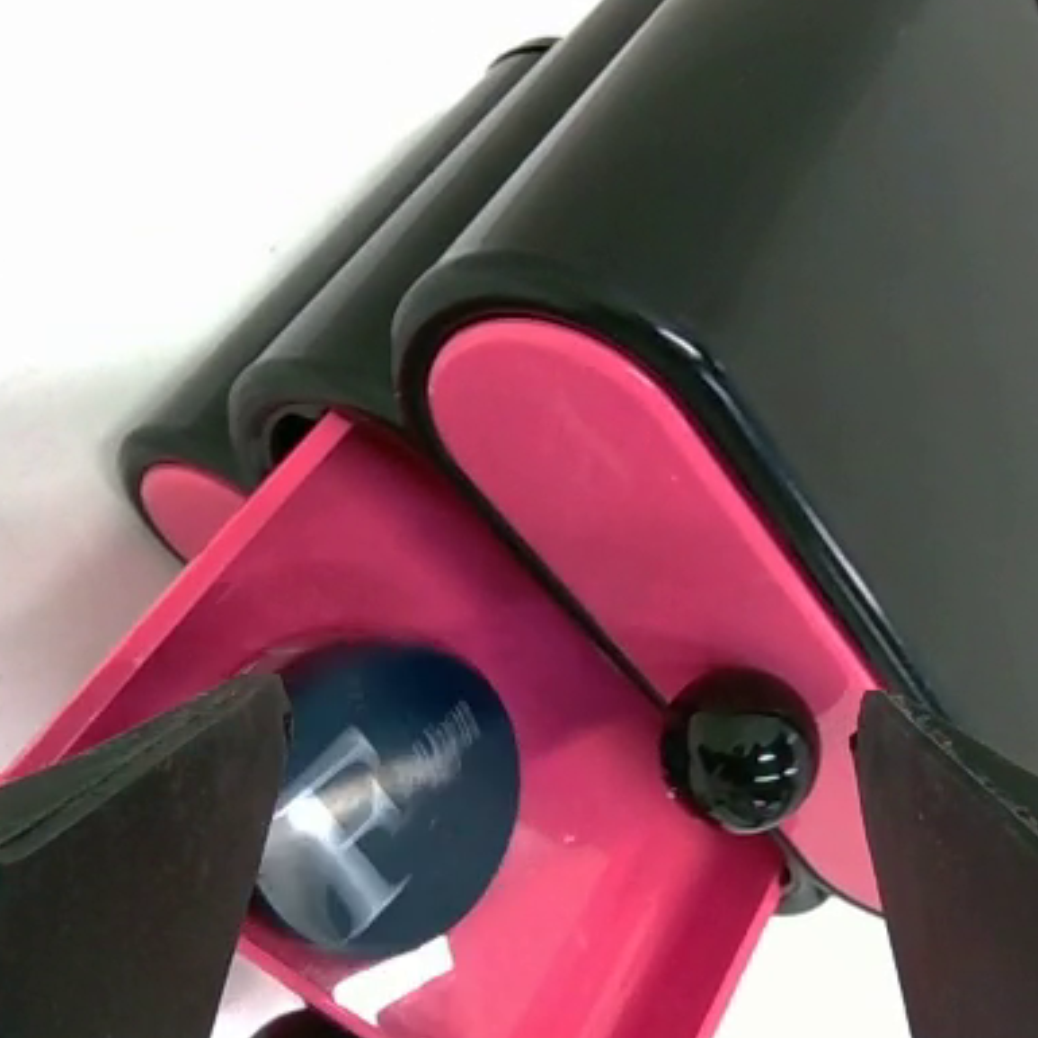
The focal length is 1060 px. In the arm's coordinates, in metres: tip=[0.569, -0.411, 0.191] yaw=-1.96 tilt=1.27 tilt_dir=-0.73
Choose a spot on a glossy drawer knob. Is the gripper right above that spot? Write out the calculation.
Glossy drawer knob: at (737, 758)
Spot straight below the gripper: (327, 737)
Offset right in the picture ≈ 0.050 m
Offset up in the picture ≈ -0.003 m
Picture right, in the arm's axes = (cos(yaw), sin(yaw)) = (cos(-1.96), sin(-1.96)) = (-0.379, -0.925)
Picture up, in the arm's axes = (-sin(yaw), cos(yaw)) = (0.925, -0.379)
Move = offset right × picture right + offset up × picture up = 0.050 × (-0.379, -0.925) + (-0.003) × (0.925, -0.379) = (-0.022, -0.045) m
New position = tip + move = (0.569, -0.411) + (-0.022, -0.045) = (0.547, -0.456) m
Distance to move = √((-0.022)² + (-0.045)²) = 0.050 m
Lined up (within 0.02 m)? 0.050 ≥ 0.02, so no
